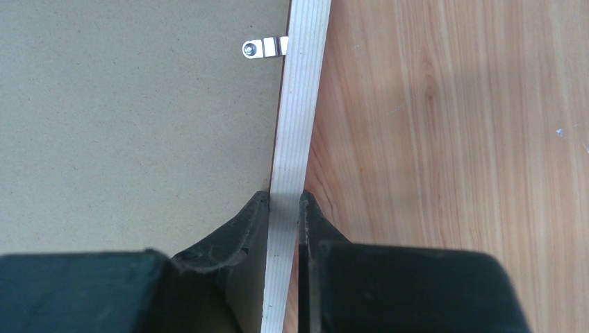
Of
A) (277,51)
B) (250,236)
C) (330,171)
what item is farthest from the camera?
(330,171)

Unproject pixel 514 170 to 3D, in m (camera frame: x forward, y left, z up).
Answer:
(0.150, -0.113, -0.003)

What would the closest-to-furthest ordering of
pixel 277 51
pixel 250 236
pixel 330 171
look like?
pixel 250 236, pixel 277 51, pixel 330 171

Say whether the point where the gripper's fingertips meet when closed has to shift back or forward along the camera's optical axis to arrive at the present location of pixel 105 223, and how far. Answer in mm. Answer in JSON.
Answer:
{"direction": "forward", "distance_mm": 19}

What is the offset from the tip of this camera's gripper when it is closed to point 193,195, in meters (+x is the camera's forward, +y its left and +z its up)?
(0.012, 0.047, 0.001)

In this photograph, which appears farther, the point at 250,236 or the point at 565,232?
the point at 565,232

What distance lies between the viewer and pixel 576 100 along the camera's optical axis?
139 mm

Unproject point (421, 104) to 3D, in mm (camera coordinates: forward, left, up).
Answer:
(143, -63, 29)

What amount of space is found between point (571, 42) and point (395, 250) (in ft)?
0.533

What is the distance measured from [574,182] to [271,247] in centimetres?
15.7

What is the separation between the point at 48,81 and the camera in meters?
0.147

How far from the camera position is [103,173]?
0.523ft

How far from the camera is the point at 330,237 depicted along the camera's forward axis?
0.089 meters

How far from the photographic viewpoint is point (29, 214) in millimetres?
169

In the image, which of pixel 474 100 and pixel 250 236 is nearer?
pixel 250 236

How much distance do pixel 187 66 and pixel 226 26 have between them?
26mm

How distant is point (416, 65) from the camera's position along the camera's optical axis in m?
0.138

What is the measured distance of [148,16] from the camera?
13.7cm

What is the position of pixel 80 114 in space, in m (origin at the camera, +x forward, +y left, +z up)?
(0.151, 0.108, 0.026)

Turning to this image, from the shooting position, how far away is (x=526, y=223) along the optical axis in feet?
0.519

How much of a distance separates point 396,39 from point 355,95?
30 millimetres

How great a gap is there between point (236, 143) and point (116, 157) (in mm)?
65

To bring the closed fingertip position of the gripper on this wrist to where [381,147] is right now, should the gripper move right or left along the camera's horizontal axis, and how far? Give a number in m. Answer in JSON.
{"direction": "right", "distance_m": 0.051}

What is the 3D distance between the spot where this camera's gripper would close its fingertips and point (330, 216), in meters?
0.032

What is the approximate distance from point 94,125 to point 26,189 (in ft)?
0.191

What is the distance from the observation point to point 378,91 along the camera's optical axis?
5.59 inches

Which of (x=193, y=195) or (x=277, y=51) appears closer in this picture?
(x=277, y=51)
